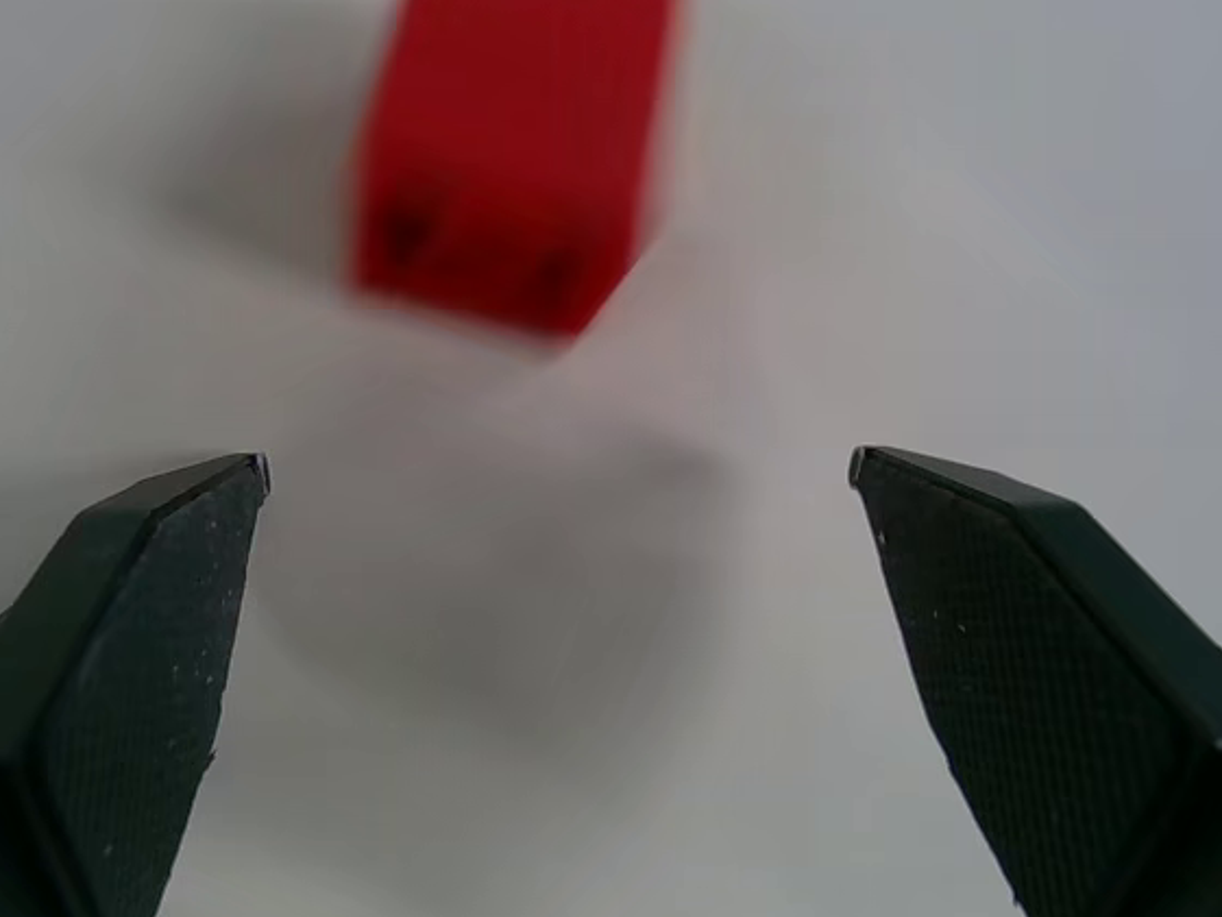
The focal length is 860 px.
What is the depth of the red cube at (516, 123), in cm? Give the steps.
Actual size ~ 3.4 cm
Edges: (376, 83), (658, 165)
Size in pixels = sqrt((658 - 376)**2 + (165 - 83)**2) = 294 px
Distance = focal length * actual size / size in pixels = 860 * 3.4 / 294 = 9.9 cm
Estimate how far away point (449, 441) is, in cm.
12.2
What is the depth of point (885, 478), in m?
0.096
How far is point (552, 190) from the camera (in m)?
0.096
